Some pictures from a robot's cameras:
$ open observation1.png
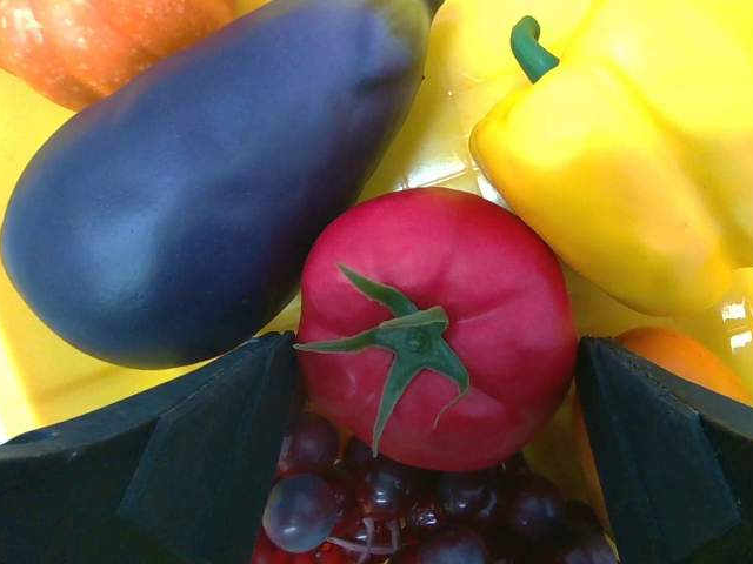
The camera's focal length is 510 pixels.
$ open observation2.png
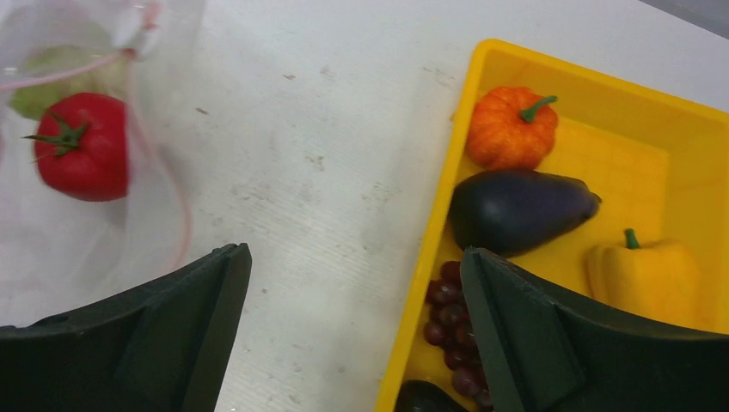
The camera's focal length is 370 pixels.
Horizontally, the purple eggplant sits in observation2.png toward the right.
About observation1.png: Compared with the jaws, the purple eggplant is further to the left in the image.
